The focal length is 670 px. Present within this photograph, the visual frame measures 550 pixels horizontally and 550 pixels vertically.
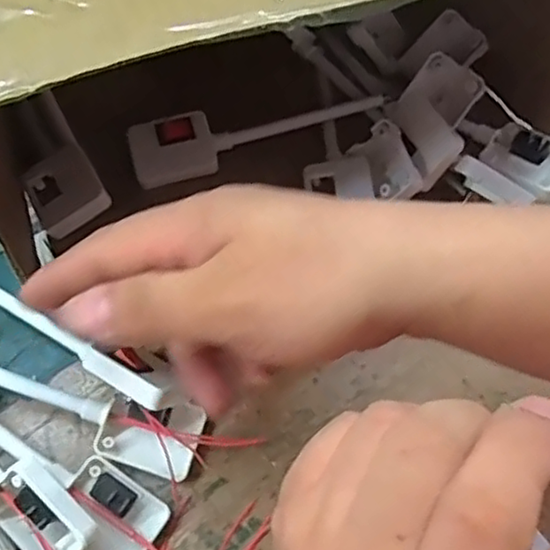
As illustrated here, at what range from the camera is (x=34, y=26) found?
22.5 cm

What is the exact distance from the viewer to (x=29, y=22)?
225 millimetres

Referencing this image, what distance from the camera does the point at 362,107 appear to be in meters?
0.401

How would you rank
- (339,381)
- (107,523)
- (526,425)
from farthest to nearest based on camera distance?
(339,381) → (107,523) → (526,425)

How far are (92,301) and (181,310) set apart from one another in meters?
0.035

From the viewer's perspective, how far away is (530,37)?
37.3cm

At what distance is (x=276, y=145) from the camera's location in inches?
15.57

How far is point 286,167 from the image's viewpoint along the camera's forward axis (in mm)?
392

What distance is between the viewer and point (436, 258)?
21.8 cm

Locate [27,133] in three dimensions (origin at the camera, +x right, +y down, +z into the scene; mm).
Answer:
(-143, -82, 383)

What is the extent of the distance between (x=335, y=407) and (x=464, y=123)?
186 mm

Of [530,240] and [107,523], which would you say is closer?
[530,240]

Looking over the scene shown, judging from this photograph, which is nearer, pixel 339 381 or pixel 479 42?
pixel 339 381

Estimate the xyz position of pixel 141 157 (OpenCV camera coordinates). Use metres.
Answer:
(-0.076, -0.066, 0.374)

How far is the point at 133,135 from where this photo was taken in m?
0.376

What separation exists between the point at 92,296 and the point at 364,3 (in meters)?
0.141

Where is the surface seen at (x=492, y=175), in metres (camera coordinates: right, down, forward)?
(0.118, -0.054, 0.363)

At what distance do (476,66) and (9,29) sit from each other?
0.303 meters

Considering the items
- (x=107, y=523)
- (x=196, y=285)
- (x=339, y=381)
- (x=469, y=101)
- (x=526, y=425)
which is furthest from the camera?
(x=469, y=101)

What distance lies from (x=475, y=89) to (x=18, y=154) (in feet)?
0.875

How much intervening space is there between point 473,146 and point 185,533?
0.272 meters

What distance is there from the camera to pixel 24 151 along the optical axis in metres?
0.381
